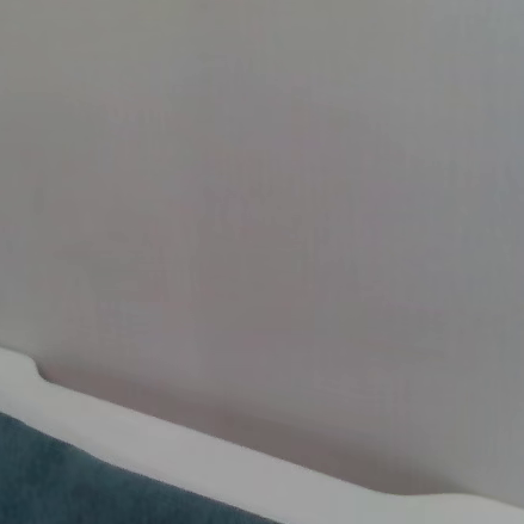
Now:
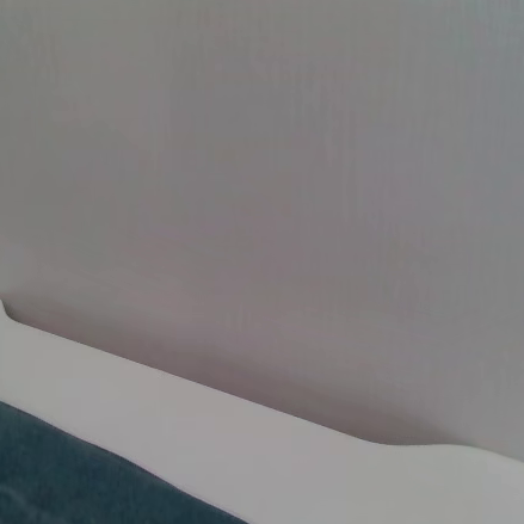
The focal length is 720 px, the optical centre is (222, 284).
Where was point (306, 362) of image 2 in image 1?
[317, 417]
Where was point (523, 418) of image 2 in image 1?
[518, 468]
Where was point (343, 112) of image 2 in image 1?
[340, 194]
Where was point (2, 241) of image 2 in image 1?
[35, 307]
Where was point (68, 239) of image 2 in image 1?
[95, 305]
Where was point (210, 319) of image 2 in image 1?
[227, 377]
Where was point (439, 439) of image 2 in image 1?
[443, 489]
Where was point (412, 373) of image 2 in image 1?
[415, 427]
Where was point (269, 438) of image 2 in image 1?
[283, 490]
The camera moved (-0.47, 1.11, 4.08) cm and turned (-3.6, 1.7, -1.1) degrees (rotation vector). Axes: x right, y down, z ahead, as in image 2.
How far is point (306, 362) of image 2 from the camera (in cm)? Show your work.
Same point in image 1: (317, 417)
Lens distortion: small
Corrected for the turn = (317, 417) rotated by (3.6, -1.7, 1.1) degrees = (292, 372)
Shift in x = 292 - 306 = -14 px
Pixels from centre = 292 - 222 = 70 px
Depth = (focal length × move right - pixels from centre × move ahead) / shift = (720 × (-0.47) - 70 × 4.08) / (-14) = (-338.4 - 285.6) / (-14) = -624 / (-14) = 44.6 cm
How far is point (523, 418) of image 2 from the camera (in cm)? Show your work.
Same point in image 1: (518, 468)
Lens distortion: small
Corrected for the turn = (518, 468) rotated by (3.6, -1.7, 1.1) degrees = (486, 424)
Shift in x = 486 - 523 = -37 px
Pixels from centre = 486 - 222 = 264 px
Depth = (focal length × move right - pixels from centre × move ahead) / shift = (720 × (-0.47) - 264 × 4.08) / (-37) = (-338.4 - 1077.12) / (-37) = -1415.52 / (-37) = 38.3 cm
